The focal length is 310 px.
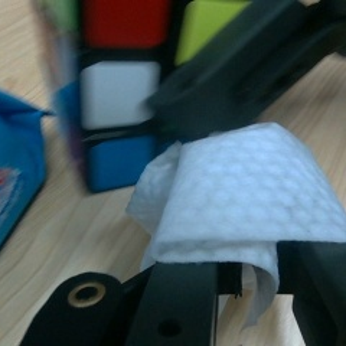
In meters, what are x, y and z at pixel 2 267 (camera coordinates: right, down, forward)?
(-0.072, 0.040, 0.144)

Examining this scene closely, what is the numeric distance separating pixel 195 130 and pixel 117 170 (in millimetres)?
23

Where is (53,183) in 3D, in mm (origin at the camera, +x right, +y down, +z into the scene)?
(-59, 5, 167)

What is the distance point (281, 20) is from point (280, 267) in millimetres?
58

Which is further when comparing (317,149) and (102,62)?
(317,149)

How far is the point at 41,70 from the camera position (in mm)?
217

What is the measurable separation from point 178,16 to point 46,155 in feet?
0.44

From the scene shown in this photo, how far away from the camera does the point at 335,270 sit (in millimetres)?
57

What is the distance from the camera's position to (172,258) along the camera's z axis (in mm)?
67

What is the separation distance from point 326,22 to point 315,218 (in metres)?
0.04

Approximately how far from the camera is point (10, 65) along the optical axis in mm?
220

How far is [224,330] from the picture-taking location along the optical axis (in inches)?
4.91

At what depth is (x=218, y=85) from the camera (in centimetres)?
6.8

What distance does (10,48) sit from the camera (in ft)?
0.76

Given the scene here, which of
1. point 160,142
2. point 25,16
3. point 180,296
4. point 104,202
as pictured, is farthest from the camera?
point 25,16

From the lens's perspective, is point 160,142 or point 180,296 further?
point 160,142

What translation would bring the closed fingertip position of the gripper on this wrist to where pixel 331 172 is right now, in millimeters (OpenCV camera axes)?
(66, -8, 55)

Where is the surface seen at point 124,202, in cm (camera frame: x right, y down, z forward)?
(-2.3, 1.5, 15.9)

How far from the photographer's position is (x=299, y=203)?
0.07 meters

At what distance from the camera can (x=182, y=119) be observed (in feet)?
0.24

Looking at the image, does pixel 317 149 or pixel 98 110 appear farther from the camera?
pixel 317 149

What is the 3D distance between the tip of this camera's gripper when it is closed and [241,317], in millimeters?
55

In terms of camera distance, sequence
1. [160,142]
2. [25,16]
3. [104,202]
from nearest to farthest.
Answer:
1. [160,142]
2. [104,202]
3. [25,16]

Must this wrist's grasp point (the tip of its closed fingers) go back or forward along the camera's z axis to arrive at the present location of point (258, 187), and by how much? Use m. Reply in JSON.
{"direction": "back", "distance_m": 0.037}

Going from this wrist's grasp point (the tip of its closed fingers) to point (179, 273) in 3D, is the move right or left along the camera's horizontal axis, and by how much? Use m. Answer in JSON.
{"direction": "left", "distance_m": 0.023}

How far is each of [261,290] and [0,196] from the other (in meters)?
0.11
